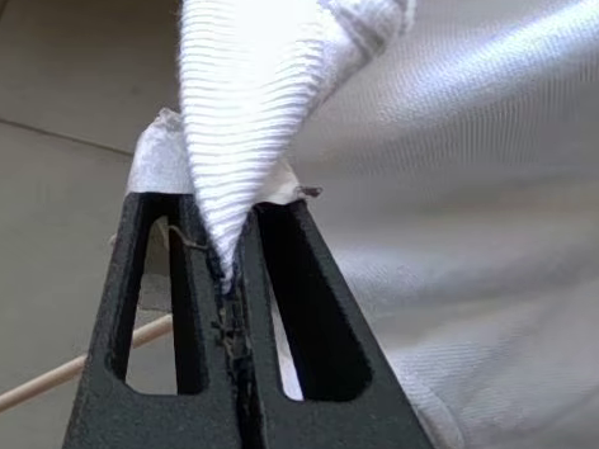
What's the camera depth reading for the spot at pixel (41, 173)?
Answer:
Approx. 40.9 in
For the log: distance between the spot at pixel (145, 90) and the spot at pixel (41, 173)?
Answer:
Approx. 6.9 in
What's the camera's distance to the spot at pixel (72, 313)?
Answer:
Approx. 38.5 in
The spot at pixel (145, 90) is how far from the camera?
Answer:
Approx. 40.8 in
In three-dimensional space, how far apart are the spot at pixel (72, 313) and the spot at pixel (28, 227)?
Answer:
Approx. 5.3 in
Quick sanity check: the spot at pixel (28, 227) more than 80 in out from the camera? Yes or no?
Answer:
No
